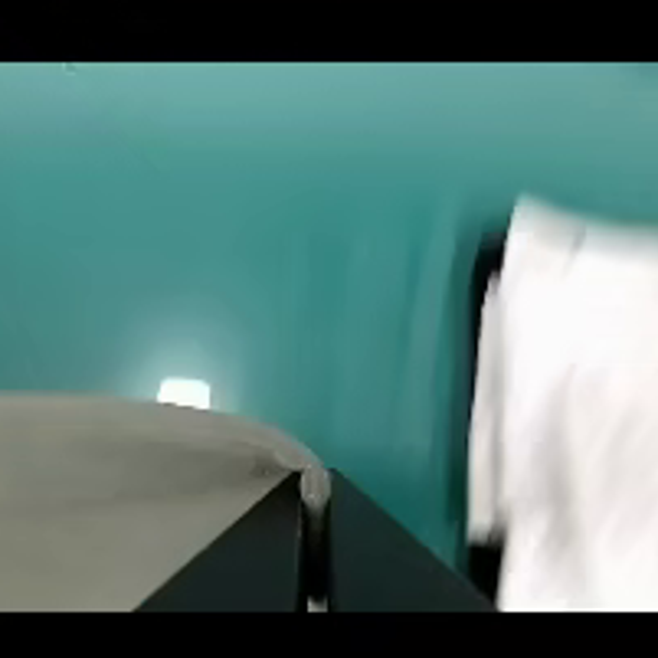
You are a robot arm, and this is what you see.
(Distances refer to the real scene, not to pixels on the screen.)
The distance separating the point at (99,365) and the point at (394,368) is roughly 22 cm.
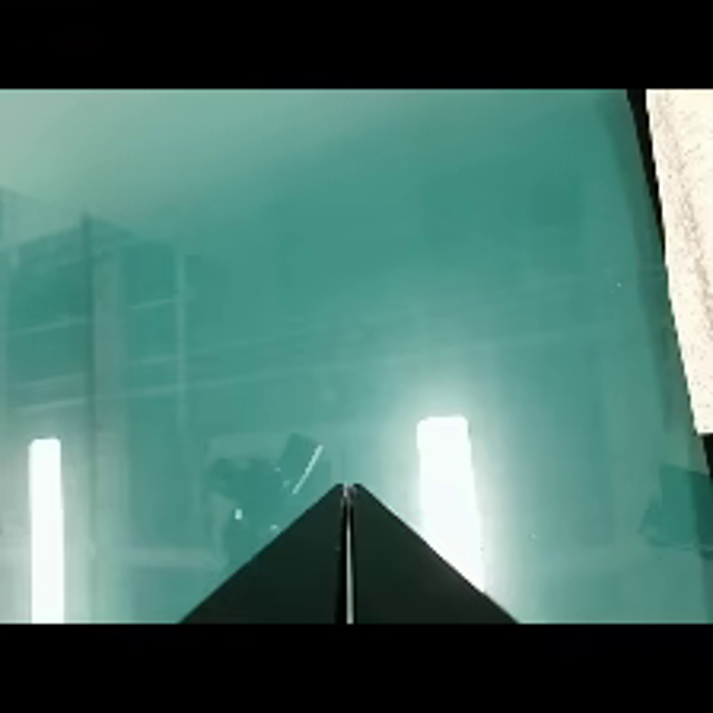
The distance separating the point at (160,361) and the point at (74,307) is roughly 10 cm.
